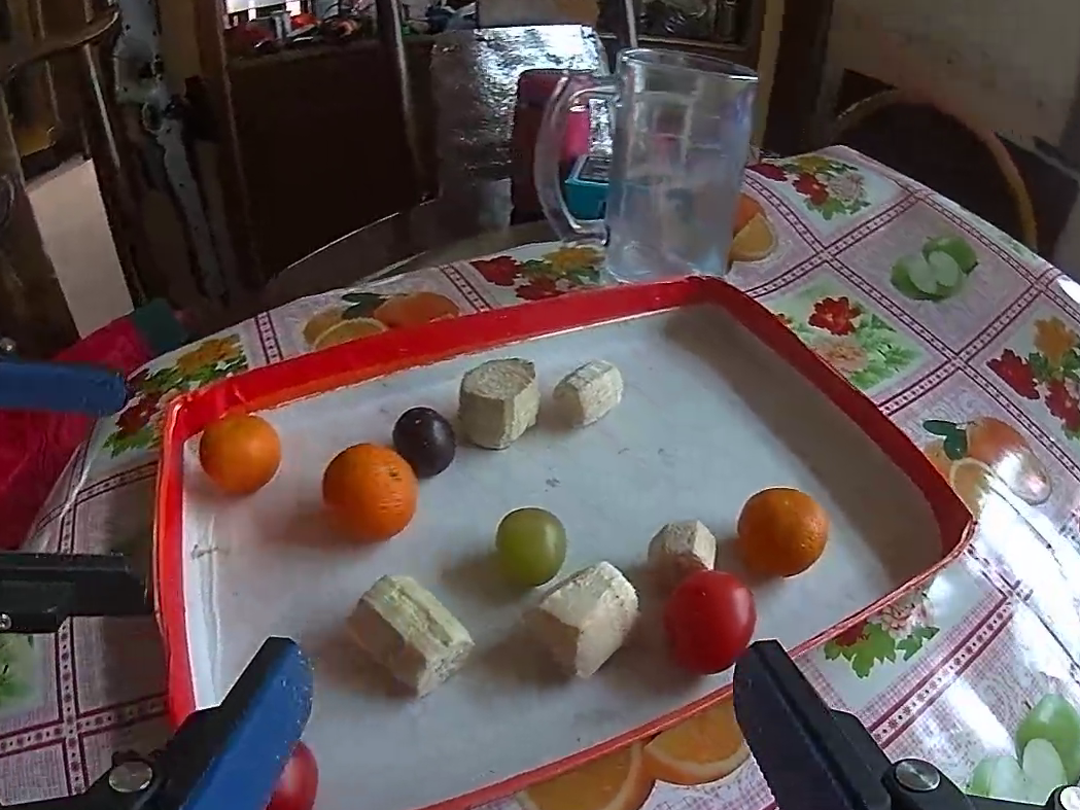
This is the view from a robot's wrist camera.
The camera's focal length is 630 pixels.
If the aim is to nudge the dark purple fruit at pixel (425, 438) so it ends up further from the red tomato at pixel (710, 605), should the gripper contact the dark purple fruit at pixel (425, 438) on its left or right side from the camera's perspective? right
Starting from the middle of the photo, should the arm slide right or left to touch the red tomato at pixel (710, 605)? right
